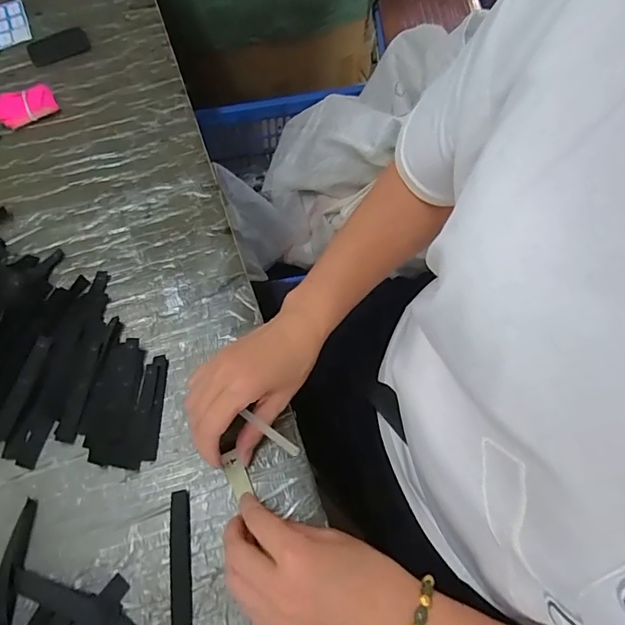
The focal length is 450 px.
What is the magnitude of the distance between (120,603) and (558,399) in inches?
12.99

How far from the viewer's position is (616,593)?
0.601 feet

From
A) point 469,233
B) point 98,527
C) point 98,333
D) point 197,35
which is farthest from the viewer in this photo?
point 197,35

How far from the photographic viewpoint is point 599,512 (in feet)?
0.612

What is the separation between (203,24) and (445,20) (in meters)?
0.759

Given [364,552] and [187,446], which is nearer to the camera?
[364,552]

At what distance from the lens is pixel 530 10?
0.228m

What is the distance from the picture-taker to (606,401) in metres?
0.189

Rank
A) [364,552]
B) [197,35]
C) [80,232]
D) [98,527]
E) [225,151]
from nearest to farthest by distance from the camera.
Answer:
[364,552] < [98,527] < [80,232] < [225,151] < [197,35]

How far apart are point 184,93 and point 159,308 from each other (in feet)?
1.052

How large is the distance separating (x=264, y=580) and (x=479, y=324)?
20.2 centimetres

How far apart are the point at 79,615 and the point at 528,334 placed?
1.171 feet

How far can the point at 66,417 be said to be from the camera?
1.272 feet

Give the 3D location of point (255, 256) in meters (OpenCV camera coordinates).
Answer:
(-0.079, -0.076, 0.608)

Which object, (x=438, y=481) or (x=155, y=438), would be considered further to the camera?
(x=155, y=438)

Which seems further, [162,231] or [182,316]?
[162,231]

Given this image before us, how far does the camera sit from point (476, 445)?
27.6cm

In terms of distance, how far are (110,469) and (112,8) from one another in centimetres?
69.7

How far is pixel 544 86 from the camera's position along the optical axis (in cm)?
21.1

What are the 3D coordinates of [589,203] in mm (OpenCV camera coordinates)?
(113, -46, 196)

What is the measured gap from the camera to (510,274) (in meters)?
0.224

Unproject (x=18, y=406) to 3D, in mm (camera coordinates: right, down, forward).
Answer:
(-259, 82, 382)

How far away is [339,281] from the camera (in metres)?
0.395
